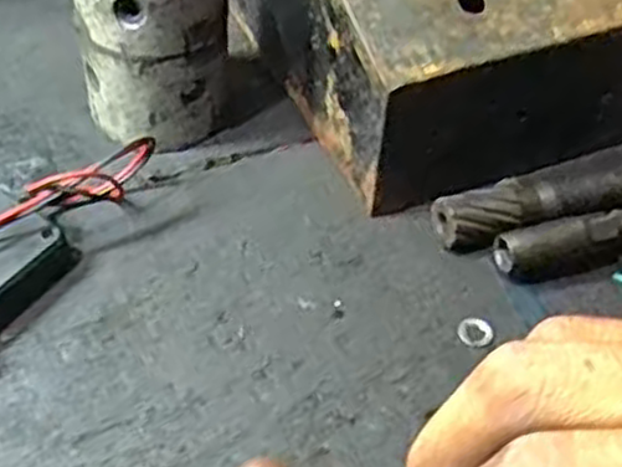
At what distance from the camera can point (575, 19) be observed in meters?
0.382

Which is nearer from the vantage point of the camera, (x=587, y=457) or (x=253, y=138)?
(x=587, y=457)

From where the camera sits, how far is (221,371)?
0.347 meters

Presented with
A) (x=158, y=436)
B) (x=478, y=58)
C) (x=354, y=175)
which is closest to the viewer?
(x=158, y=436)

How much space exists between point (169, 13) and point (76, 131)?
93 millimetres

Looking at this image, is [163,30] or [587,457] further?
[163,30]

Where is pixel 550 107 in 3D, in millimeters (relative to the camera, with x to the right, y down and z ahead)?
(116, -61, 445)

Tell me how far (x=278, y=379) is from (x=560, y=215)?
0.472 ft

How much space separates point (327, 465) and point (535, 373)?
16.8 centimetres

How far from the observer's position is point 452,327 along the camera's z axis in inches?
14.53

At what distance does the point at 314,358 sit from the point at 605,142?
202 millimetres

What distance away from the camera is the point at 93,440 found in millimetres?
324

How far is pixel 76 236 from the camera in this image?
1.258ft

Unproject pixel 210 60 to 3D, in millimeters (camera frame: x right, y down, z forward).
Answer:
(-45, -77, 407)

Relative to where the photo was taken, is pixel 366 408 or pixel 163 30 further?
pixel 163 30

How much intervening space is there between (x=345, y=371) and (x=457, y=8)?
154 mm

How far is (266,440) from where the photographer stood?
330 millimetres

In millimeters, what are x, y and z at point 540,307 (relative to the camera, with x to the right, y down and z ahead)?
(96, 31, 380)

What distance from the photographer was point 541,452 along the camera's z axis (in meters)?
0.164

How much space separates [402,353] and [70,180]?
0.494 ft

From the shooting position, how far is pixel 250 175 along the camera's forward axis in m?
0.421

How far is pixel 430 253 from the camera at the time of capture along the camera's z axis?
0.392m

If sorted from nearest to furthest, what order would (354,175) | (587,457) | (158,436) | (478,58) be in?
(587,457) < (158,436) < (478,58) < (354,175)
